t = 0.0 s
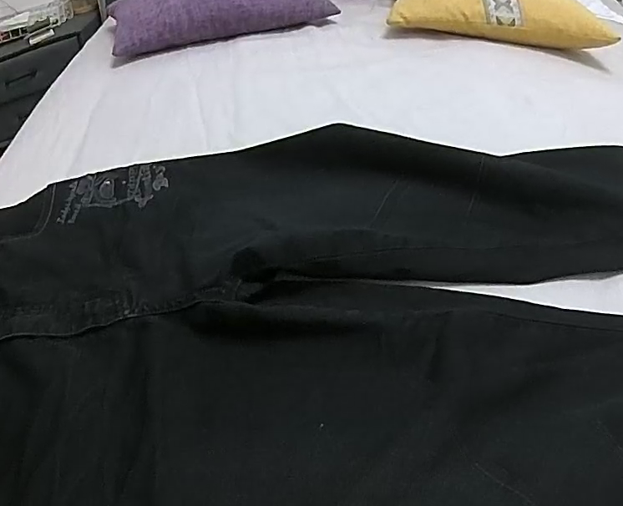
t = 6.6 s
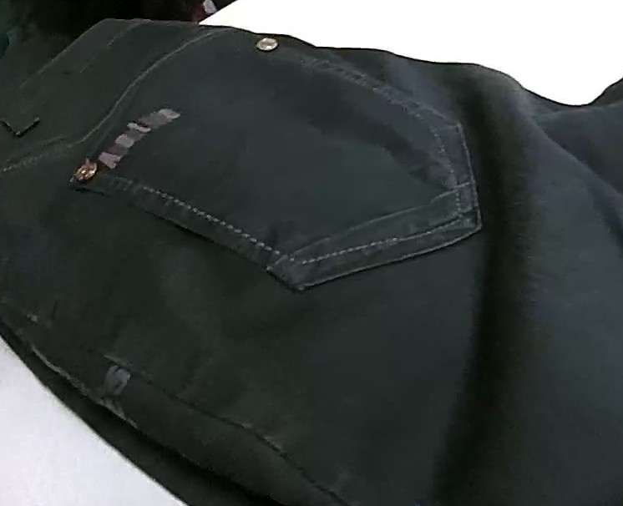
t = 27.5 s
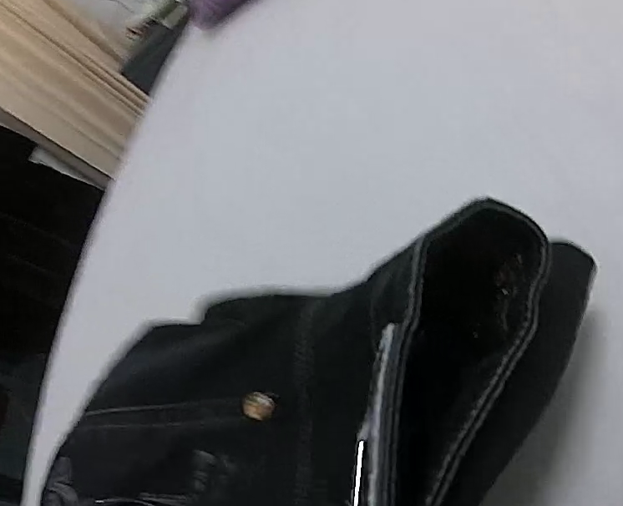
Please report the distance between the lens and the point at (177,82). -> Approx. 760 millimetres
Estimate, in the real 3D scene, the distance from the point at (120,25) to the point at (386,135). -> Approx. 2121 millimetres
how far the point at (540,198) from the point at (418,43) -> Approx. 222 millimetres
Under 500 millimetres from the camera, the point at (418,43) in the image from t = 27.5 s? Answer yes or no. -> Yes
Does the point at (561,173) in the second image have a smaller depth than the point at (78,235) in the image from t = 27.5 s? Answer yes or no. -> Yes
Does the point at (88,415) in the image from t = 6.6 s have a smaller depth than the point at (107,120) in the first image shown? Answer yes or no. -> Yes
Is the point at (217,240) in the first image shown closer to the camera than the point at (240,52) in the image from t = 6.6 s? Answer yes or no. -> No
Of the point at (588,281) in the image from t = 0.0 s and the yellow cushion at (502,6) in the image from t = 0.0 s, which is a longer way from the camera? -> The yellow cushion at (502,6) in the image from t = 0.0 s
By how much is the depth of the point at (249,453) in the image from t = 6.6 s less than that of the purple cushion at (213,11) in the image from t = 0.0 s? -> 770 millimetres
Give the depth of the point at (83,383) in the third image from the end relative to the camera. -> Approx. 292 millimetres
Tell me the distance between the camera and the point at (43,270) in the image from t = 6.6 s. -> Approx. 163 millimetres
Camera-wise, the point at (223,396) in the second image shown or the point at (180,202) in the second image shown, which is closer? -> The point at (223,396) in the second image shown
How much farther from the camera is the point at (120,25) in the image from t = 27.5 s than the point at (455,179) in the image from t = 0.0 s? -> 1576 millimetres
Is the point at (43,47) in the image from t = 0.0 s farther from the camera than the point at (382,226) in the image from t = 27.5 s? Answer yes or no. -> Yes
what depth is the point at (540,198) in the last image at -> Approx. 235 millimetres
